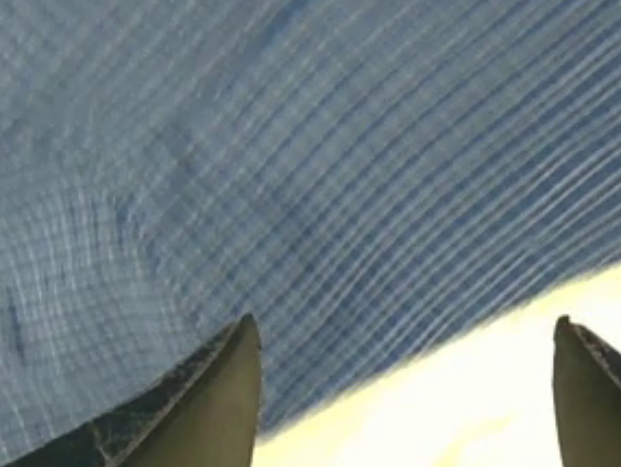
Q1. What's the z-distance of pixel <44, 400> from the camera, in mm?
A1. approx. 347 millimetres

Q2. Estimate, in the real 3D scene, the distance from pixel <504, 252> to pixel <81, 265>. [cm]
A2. approx. 15.7 centimetres

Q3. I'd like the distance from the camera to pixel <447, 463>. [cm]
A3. approx. 33.6 centimetres

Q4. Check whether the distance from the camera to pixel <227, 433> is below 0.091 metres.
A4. no

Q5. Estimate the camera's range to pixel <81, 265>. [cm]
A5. approx. 33.1 centimetres

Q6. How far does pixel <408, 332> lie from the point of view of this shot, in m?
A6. approx. 0.308 metres

